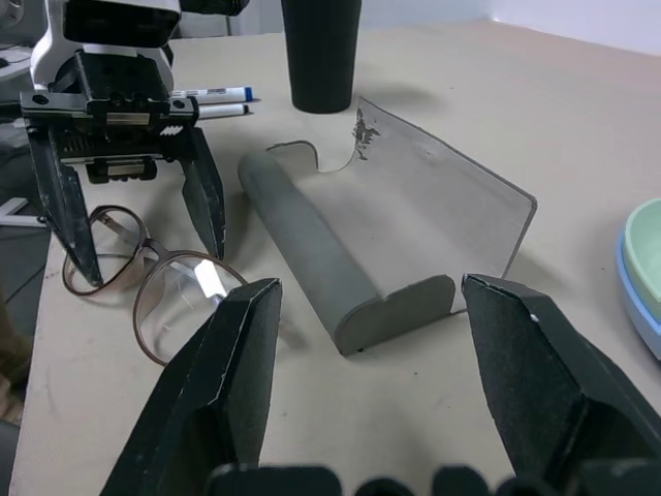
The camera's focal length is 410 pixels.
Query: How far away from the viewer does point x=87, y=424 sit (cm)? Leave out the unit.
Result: 14.4
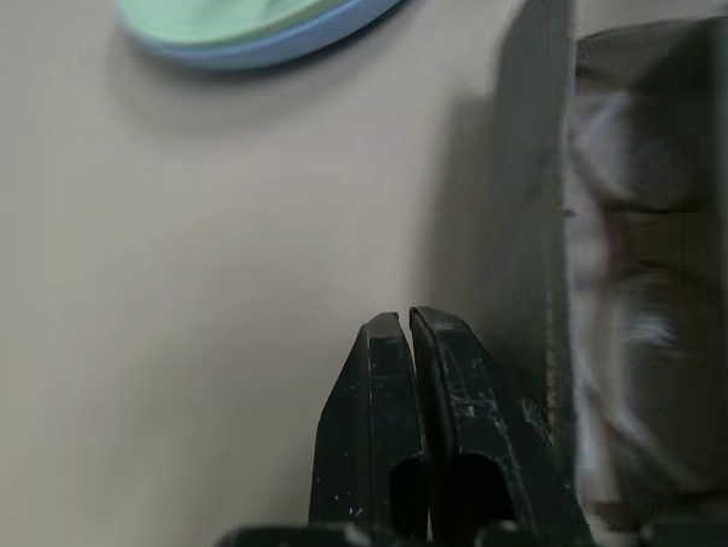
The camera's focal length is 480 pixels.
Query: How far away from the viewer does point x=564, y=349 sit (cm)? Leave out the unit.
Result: 7.7
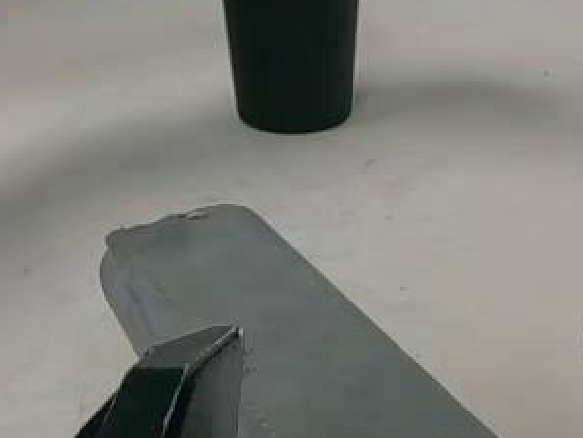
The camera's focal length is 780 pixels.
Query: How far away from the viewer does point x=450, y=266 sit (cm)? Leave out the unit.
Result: 26.9
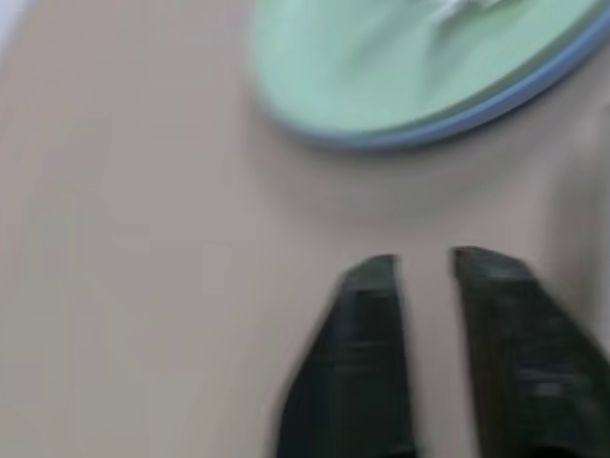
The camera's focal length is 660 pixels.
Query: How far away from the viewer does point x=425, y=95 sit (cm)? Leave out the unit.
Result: 23.1
